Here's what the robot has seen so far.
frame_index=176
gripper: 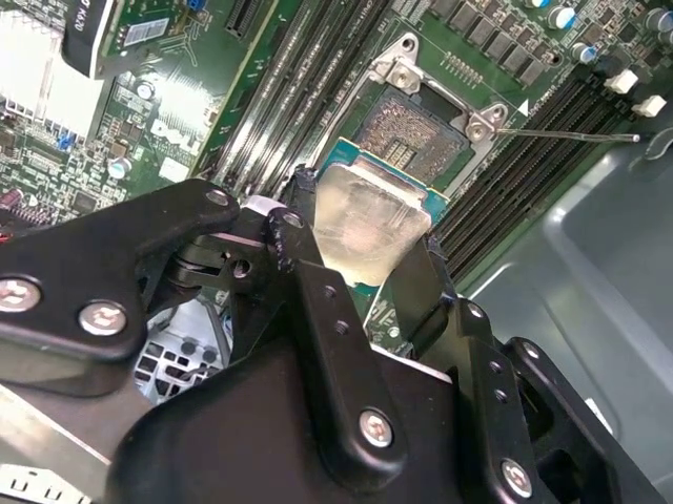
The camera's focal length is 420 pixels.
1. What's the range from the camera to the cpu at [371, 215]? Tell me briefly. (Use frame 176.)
14.4 centimetres from the camera.
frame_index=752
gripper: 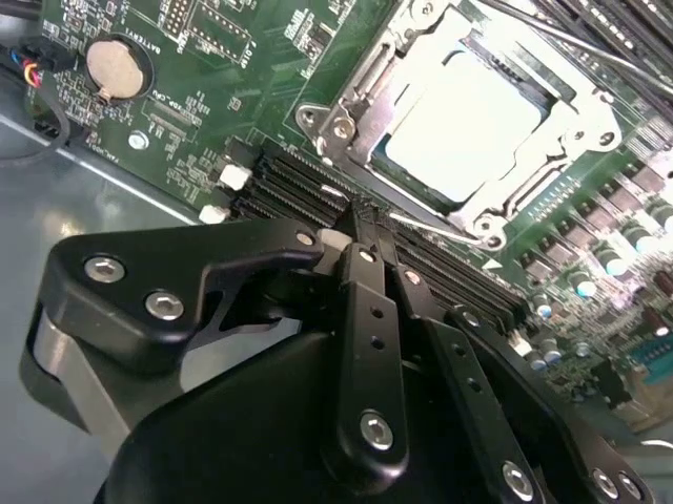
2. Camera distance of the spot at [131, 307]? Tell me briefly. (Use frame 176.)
It's roughly 6.4 centimetres from the lens.
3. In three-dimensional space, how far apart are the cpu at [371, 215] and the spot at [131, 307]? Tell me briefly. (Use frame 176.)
Best guess: 9.3 centimetres.
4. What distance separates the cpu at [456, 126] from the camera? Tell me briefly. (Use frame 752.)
It's 14.5 centimetres away.
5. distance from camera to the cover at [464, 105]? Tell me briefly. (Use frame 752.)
It's roughly 14.0 centimetres from the lens.
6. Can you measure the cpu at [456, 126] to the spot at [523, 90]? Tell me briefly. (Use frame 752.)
I'd say 2.4 centimetres.
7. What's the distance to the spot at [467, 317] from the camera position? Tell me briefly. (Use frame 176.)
11.4 centimetres, roughly.
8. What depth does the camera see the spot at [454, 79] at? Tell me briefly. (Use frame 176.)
Estimated at 19.4 centimetres.
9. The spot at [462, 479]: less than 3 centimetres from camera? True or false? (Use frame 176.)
false
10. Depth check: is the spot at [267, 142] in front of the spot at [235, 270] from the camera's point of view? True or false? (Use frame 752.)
false
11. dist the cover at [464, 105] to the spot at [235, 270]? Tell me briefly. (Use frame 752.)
The distance is about 9.8 centimetres.
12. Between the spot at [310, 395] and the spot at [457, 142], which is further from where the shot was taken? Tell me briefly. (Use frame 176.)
I think the spot at [457, 142].
